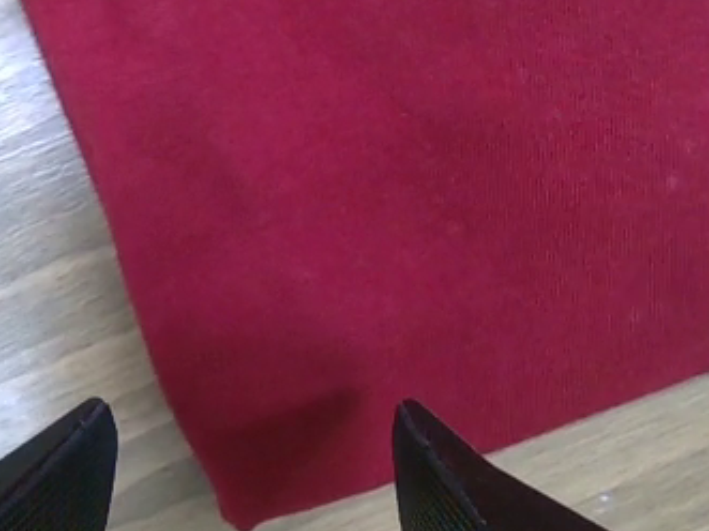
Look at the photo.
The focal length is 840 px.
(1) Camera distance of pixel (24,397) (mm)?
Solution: ~163 millimetres
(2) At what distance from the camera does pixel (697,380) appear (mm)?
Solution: ~193 millimetres
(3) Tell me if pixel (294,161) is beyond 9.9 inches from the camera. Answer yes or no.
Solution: No
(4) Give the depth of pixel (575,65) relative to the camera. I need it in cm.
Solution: ~15.9 centimetres
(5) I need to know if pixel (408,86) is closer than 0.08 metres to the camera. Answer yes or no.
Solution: No
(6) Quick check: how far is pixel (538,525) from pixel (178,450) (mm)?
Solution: ~101 millimetres
